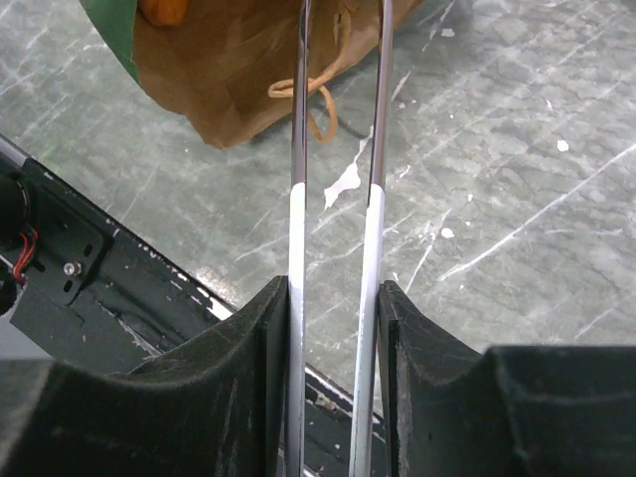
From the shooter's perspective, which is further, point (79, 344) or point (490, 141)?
point (79, 344)

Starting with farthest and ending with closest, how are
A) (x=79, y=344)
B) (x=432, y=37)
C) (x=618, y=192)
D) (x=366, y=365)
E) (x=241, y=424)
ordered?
1. (x=79, y=344)
2. (x=432, y=37)
3. (x=618, y=192)
4. (x=366, y=365)
5. (x=241, y=424)

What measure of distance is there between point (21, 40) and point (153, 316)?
0.926 feet

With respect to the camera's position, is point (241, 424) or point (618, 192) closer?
point (241, 424)

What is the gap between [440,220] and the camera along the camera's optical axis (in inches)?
11.55

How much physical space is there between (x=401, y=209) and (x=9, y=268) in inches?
13.39

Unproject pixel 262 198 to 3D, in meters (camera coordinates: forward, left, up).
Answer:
(0.333, 0.041, 0.031)

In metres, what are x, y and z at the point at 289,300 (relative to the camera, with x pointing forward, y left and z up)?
(0.143, 0.009, -0.020)

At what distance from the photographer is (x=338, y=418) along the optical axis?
309 mm

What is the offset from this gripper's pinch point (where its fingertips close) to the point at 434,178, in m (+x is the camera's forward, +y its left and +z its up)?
(0.146, -0.075, 0.060)

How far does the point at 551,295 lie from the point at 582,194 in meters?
0.070

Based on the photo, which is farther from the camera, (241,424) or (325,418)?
(325,418)

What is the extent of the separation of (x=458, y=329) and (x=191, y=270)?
0.681 ft

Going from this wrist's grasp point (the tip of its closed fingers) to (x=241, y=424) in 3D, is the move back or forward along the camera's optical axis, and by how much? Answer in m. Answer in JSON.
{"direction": "back", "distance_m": 0.063}

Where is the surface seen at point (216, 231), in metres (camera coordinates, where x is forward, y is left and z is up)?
(0.343, 0.079, 0.006)

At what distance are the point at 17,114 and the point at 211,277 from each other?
0.242 metres

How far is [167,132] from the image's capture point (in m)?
0.360

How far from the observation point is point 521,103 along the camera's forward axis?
28.1cm

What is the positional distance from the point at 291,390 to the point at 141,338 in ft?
0.850

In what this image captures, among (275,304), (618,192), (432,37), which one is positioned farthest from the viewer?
(432,37)

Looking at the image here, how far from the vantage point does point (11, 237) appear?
37.3cm

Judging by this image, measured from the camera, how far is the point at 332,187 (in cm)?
31.7

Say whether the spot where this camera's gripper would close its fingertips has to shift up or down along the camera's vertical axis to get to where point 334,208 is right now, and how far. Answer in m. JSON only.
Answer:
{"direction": "up", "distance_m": 0.040}

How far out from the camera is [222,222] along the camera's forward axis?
34.2 cm

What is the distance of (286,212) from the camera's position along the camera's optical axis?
1.072 ft

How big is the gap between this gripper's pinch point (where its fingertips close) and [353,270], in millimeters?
162

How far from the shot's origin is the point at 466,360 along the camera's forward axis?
0.076 m
